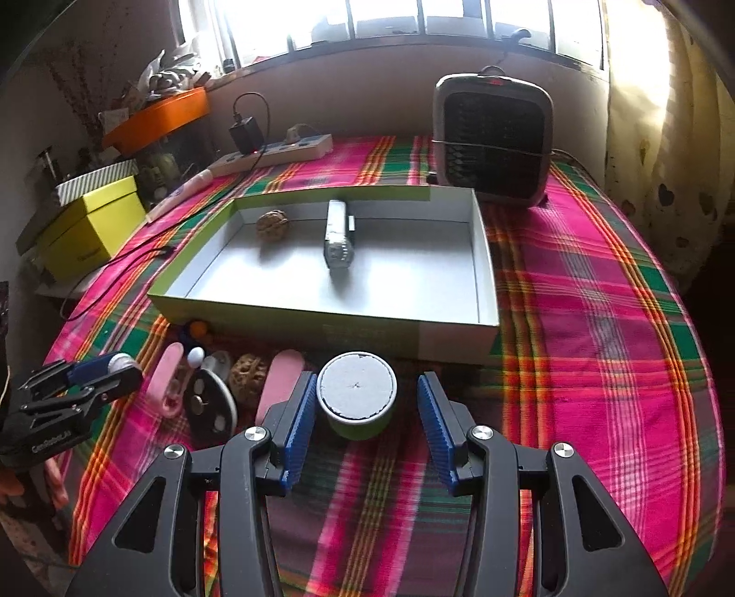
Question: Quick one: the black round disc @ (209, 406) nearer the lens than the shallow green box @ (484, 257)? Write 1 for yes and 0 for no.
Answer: 1

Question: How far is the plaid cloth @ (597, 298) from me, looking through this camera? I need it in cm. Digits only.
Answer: 16.2

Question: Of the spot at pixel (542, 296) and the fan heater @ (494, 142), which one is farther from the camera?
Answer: fan heater @ (494, 142)

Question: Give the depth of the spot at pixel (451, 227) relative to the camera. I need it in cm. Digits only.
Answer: 23.1

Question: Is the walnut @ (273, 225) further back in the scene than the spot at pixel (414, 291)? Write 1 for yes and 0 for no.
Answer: 1

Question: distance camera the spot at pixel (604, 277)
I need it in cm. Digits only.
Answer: 17.6

